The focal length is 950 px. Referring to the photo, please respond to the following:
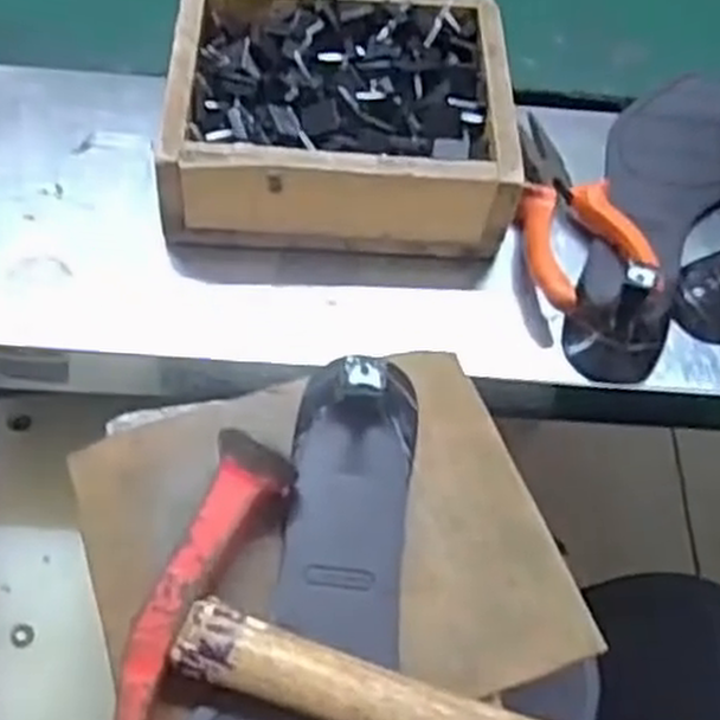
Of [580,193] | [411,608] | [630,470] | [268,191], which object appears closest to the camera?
[411,608]

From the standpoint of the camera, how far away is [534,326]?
50.2 centimetres

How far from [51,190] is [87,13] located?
352 millimetres

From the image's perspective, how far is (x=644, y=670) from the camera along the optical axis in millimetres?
515

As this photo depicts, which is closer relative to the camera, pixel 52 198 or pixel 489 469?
pixel 489 469

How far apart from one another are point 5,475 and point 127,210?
6.66 inches

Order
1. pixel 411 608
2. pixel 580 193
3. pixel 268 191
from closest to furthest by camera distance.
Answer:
pixel 411 608
pixel 268 191
pixel 580 193

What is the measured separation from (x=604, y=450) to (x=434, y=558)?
0.890 m

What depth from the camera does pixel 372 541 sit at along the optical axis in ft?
1.264

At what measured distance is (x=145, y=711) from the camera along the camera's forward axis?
12.93 inches

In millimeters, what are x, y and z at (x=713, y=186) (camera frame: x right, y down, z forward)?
(202, -100, 544)

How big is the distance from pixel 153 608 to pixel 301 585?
5.9cm

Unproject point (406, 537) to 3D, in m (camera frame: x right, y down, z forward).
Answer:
(0.019, 0.072, 0.391)

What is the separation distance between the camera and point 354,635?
0.365 meters

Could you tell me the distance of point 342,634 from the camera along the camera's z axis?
0.365 meters

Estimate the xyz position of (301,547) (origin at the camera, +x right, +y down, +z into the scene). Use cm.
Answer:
(-2.4, 7.5, 38.2)

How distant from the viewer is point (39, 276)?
1.593 feet

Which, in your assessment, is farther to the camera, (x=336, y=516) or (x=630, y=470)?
(x=630, y=470)

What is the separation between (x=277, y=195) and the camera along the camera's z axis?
18.48 inches

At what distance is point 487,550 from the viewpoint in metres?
0.389

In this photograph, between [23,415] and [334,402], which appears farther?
[23,415]

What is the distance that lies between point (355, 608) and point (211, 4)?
34.9 cm

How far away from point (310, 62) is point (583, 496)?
86.3 centimetres
